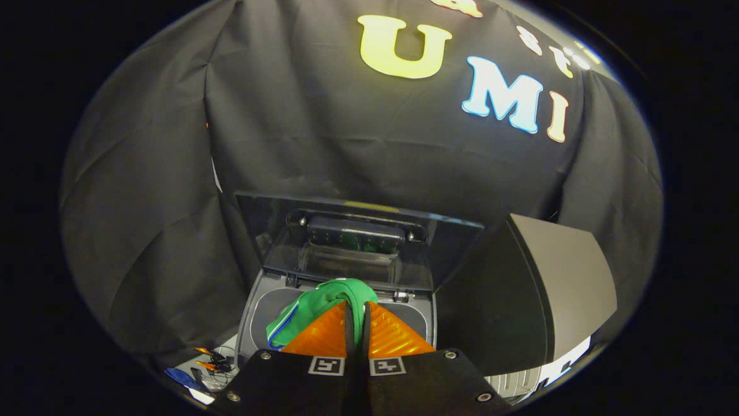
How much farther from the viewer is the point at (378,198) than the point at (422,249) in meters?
0.521
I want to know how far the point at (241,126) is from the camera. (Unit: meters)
0.500
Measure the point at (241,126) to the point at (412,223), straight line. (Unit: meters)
0.588
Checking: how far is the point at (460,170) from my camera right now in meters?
0.766
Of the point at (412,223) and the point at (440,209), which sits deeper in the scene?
point at (440,209)
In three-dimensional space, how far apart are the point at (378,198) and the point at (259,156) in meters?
0.486
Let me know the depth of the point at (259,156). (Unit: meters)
0.596
